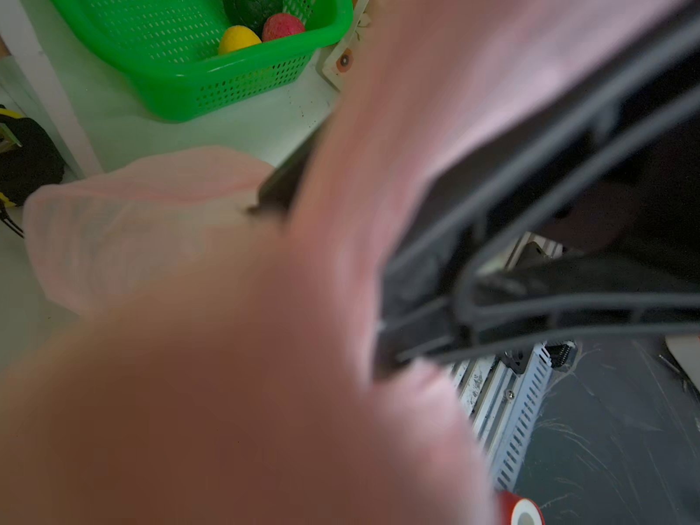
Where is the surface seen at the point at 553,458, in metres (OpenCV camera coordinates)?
(0.257, 0.233, 0.390)

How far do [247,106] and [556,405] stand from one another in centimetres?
54.2

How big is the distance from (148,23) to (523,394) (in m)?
0.611

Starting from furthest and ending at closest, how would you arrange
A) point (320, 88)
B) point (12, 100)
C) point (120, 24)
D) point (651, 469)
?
1. point (651, 469)
2. point (320, 88)
3. point (120, 24)
4. point (12, 100)

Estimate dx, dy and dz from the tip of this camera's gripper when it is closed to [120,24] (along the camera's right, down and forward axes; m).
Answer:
(-0.234, -0.285, 0.198)

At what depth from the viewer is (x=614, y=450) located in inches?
17.45

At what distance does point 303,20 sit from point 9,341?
409mm

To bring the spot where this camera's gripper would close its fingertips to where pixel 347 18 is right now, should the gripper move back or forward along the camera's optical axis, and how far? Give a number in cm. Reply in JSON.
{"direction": "forward", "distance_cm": 21.5}

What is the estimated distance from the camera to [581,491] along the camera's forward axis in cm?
39.5

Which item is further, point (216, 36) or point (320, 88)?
point (320, 88)

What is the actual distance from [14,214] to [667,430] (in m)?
0.887

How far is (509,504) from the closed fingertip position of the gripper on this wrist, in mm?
344

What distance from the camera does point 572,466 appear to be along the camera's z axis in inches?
15.76

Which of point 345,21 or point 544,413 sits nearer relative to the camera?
point 345,21

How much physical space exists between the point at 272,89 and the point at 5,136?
25.2 centimetres

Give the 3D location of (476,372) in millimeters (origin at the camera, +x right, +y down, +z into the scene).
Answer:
(157, 129, 378)

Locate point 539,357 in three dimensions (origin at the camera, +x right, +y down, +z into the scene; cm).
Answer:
(26.6, 12.5, 43.2)

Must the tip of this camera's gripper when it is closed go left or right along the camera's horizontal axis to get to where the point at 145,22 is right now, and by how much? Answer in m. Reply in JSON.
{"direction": "left", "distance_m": 0.217}

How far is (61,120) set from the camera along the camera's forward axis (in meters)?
0.149

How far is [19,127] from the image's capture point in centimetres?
20.8

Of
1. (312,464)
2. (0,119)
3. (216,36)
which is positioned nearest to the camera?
(312,464)

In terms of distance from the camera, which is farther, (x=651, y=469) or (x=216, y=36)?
(x=651, y=469)

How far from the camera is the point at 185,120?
29.6 cm

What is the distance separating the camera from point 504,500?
1.071ft

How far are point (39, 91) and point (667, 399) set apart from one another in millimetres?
854

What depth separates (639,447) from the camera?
0.468 m

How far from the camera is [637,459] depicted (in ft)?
1.504
